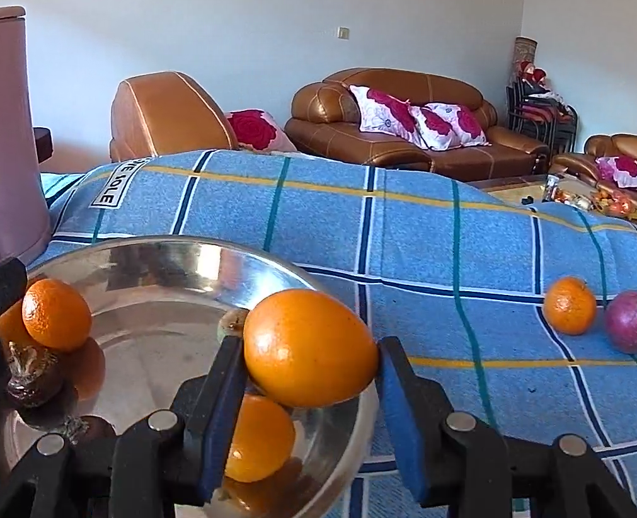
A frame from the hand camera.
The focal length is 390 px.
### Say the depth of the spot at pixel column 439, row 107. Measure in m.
2.66

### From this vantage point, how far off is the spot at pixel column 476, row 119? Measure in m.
3.06

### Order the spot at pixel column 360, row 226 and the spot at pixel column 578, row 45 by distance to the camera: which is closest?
spot at pixel column 360, row 226

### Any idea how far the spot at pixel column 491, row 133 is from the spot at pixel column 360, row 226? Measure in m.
3.29

